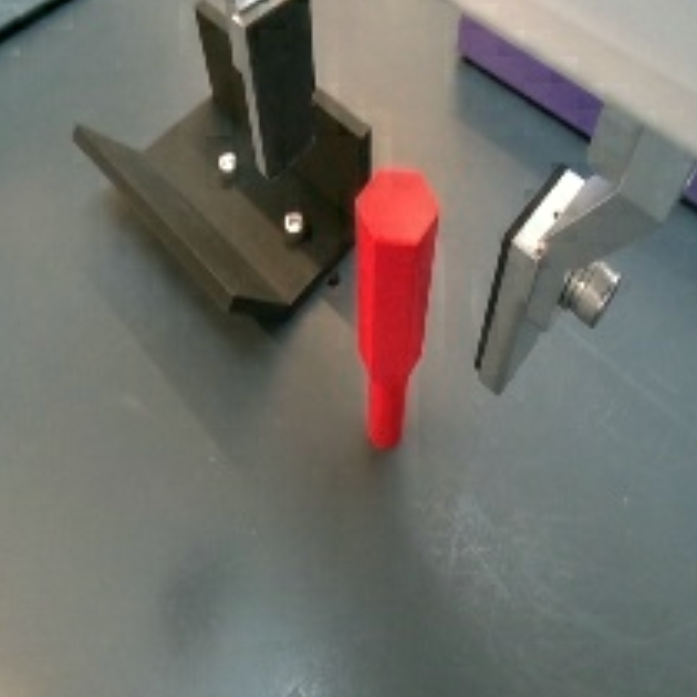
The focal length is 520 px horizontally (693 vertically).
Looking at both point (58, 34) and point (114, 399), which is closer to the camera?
point (114, 399)

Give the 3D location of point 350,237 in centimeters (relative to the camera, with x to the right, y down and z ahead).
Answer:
(0.1, -4.2, 26.0)

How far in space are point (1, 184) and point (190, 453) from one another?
0.18 metres

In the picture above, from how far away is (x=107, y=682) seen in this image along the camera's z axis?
18.5cm

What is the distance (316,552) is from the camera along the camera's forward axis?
202mm

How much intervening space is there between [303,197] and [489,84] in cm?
13.3

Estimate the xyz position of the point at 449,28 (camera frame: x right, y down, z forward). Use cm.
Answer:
(6.7, -15.8, 33.8)

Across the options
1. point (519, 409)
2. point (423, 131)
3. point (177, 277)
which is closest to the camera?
point (519, 409)

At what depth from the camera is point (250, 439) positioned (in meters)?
0.22

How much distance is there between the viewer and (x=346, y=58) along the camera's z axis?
32.9 centimetres

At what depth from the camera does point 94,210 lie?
0.28 metres

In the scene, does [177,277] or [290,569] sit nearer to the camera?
[290,569]

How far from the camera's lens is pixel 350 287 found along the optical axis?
0.834 ft

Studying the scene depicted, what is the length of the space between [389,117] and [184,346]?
0.16 m

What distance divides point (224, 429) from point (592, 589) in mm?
155

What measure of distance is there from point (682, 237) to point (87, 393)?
0.29m

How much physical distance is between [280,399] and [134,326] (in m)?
0.08

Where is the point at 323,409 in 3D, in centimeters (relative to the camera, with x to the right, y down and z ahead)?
(-1.1, 2.0, 22.7)

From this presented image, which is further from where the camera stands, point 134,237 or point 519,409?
point 134,237

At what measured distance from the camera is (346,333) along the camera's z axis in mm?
243

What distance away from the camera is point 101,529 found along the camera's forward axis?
0.683ft

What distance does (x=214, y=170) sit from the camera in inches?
11.07

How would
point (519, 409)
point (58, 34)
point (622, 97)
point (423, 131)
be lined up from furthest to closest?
1. point (58, 34)
2. point (423, 131)
3. point (519, 409)
4. point (622, 97)
